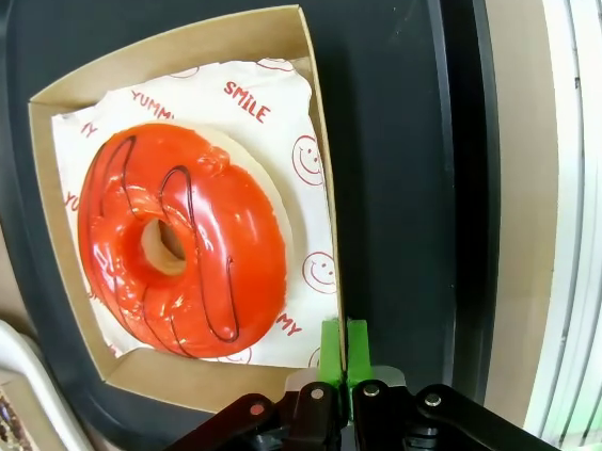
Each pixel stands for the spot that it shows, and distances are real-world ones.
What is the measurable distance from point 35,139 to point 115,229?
7.3 centimetres

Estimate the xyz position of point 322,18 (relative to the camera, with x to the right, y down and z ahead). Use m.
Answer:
(0.008, -0.080, 0.134)

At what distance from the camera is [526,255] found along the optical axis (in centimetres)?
13.6

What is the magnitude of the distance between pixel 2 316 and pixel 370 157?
30.5 centimetres

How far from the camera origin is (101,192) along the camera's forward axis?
0.427ft

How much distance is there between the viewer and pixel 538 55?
11.5 cm

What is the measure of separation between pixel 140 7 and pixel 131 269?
11.9cm

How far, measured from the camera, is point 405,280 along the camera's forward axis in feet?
0.505

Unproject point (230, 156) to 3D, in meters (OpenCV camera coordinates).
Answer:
(-0.023, -0.022, 0.121)

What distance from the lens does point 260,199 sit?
0.121 metres

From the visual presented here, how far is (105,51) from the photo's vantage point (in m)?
0.159

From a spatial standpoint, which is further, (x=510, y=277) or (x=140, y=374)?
(x=140, y=374)

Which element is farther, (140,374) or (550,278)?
(140,374)

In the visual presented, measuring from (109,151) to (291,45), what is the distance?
0.075m

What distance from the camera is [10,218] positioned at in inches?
7.71

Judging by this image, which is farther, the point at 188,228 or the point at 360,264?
the point at 360,264

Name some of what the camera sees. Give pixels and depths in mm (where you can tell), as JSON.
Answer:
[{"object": "cardboard holder", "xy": [314, 106]}, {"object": "black tray", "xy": [401, 129], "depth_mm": 139}]

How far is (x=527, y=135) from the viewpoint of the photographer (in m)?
0.125
